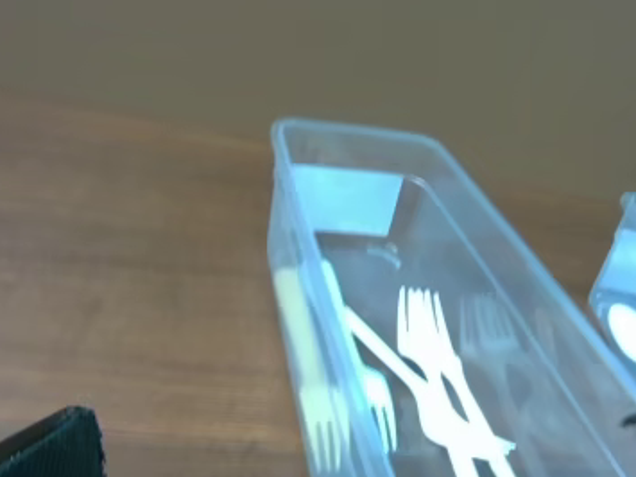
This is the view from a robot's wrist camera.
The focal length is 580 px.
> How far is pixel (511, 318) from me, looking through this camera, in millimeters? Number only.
336
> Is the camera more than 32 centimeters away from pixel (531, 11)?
Yes.
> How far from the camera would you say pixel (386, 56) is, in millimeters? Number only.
574
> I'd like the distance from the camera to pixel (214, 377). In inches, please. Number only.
13.3
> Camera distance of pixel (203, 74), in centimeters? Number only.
58.6
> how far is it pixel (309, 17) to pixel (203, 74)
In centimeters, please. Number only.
11.9
